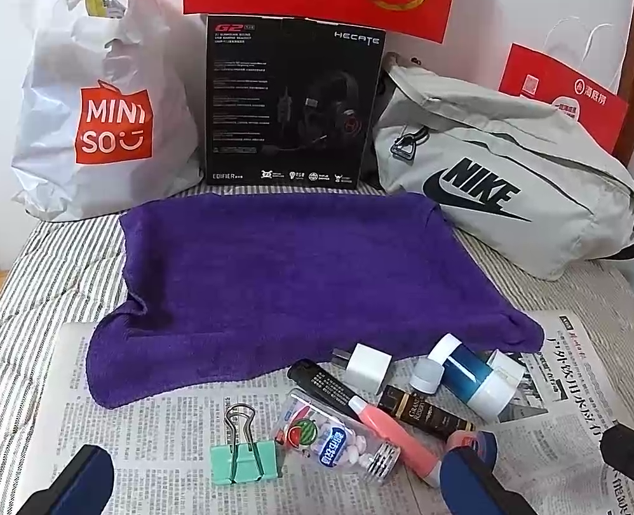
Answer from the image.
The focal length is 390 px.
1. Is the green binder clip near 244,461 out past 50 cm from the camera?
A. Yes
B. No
B
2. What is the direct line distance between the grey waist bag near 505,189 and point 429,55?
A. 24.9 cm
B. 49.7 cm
A
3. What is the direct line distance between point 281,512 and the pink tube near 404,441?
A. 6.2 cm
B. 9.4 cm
B
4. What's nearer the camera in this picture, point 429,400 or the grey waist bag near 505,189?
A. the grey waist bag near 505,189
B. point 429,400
B
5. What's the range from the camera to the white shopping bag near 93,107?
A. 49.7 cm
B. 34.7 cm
B
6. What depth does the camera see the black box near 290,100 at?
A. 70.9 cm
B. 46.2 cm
B
